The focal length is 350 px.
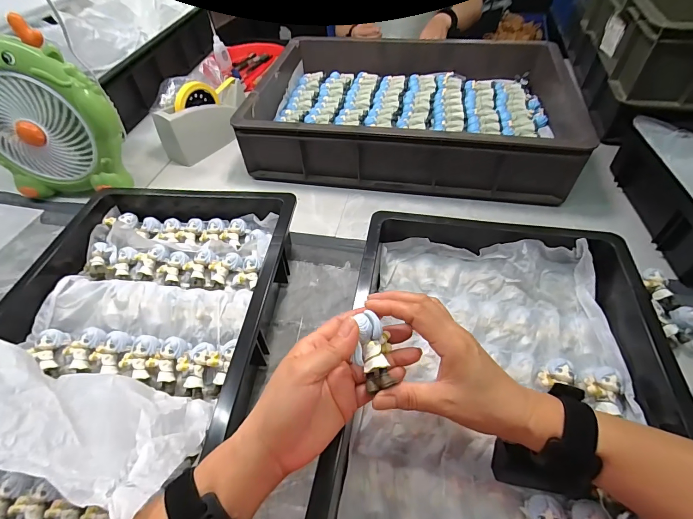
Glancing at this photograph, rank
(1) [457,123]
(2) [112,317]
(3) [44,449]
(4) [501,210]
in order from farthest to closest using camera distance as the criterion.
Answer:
1. (1) [457,123]
2. (4) [501,210]
3. (2) [112,317]
4. (3) [44,449]

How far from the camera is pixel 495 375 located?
269mm

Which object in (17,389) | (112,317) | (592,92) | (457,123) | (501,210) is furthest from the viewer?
(592,92)

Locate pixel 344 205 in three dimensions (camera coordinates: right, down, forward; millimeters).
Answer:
(-4, -92, 599)

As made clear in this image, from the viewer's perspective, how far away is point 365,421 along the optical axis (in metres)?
0.347

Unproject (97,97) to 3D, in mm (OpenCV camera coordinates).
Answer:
(-365, -237, 519)

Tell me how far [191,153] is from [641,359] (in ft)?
2.392

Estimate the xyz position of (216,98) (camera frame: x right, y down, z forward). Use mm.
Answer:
(-253, -315, 691)

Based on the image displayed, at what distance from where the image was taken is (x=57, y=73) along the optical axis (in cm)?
48.7

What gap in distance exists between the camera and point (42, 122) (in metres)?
0.528

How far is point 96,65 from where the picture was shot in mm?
799

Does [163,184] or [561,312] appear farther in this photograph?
[163,184]

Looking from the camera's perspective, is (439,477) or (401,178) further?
(401,178)

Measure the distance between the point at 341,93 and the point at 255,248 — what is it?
1.386ft

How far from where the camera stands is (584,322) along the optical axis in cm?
40.3

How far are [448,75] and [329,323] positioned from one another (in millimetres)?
673

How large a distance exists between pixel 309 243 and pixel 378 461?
12.57 inches

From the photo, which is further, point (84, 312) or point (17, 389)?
point (84, 312)

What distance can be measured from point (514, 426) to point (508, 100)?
61.9 centimetres

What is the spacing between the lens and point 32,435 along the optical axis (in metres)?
0.262

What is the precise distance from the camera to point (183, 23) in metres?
0.892

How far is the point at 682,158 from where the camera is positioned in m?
0.537

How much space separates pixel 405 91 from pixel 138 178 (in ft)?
1.777
